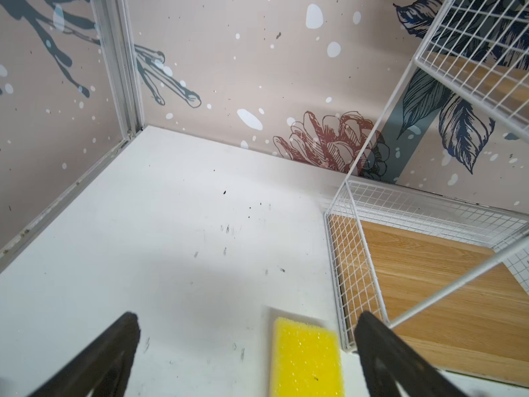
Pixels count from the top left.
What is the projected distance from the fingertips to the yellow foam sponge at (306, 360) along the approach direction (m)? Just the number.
0.070
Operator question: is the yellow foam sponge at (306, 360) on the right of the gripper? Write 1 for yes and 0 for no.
1
